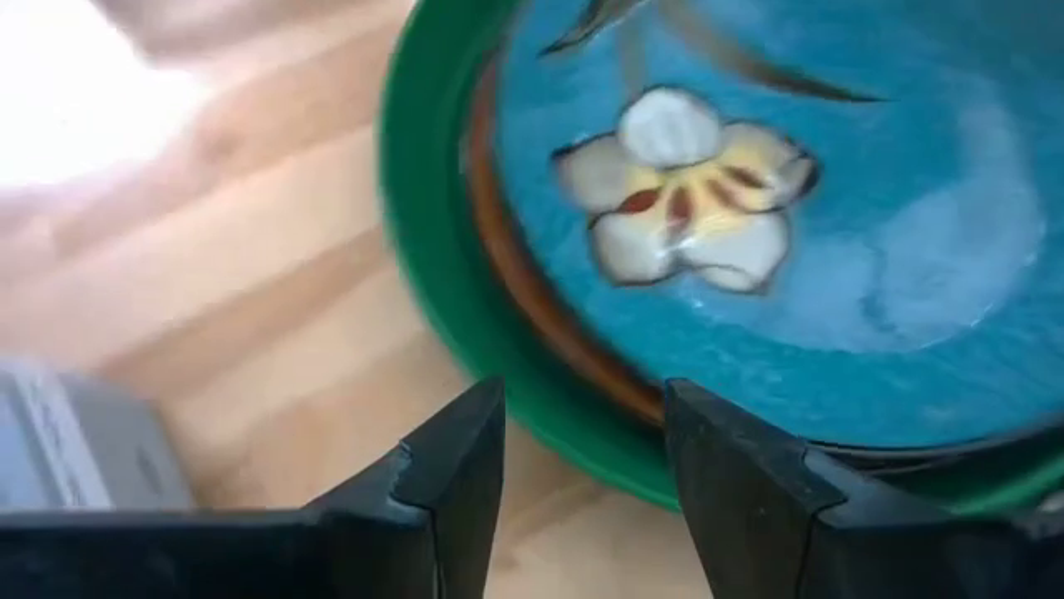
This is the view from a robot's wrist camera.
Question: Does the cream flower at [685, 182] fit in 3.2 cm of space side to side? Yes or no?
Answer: no

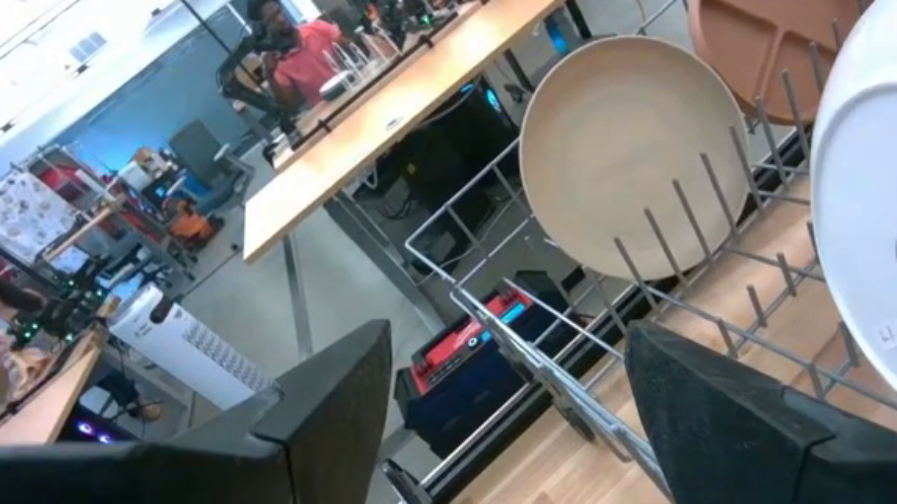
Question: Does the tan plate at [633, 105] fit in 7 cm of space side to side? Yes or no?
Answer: no

